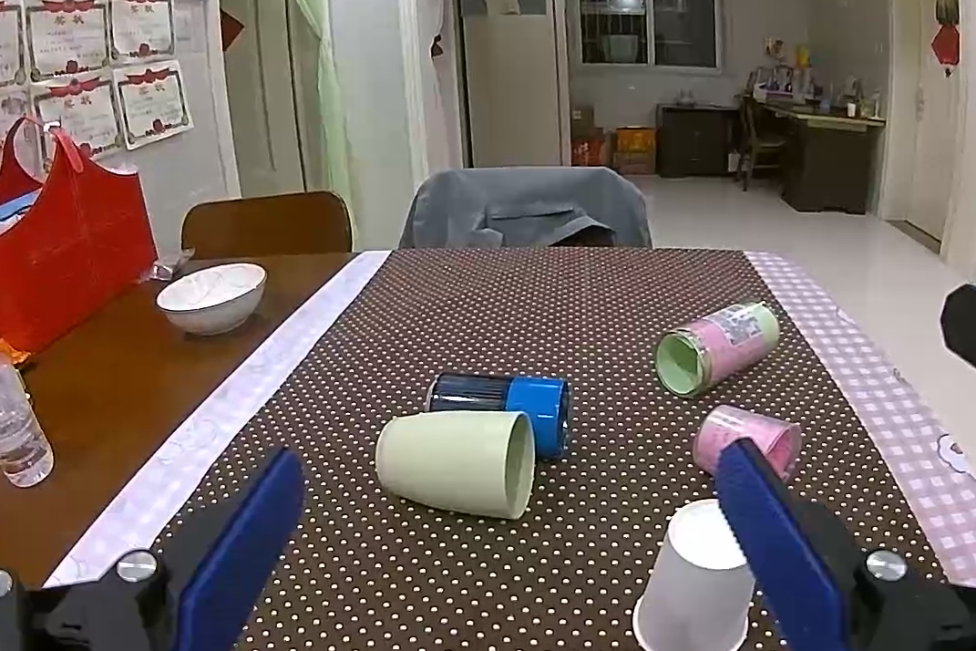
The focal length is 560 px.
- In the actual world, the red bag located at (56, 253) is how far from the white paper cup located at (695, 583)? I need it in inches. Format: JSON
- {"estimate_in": 38.6}
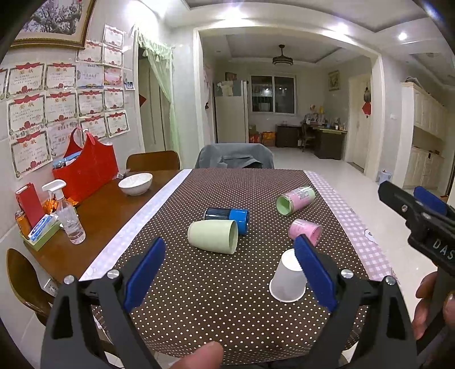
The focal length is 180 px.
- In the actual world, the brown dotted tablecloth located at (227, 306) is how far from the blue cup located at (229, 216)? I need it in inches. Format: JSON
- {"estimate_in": 8.7}
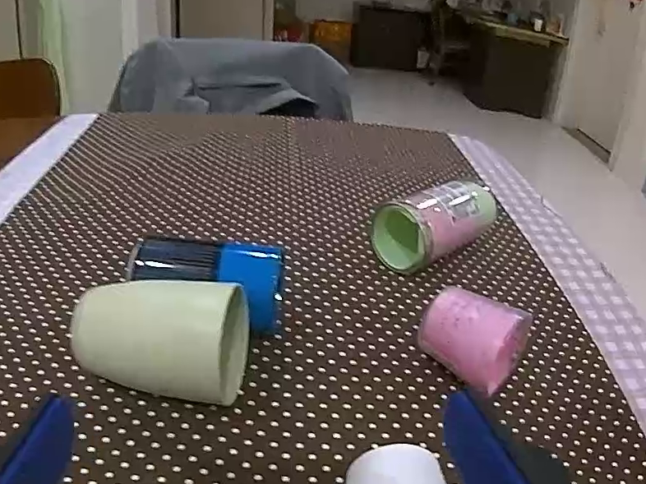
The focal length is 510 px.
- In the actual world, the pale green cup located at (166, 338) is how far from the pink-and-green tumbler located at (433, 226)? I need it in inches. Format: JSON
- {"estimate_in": 10.5}
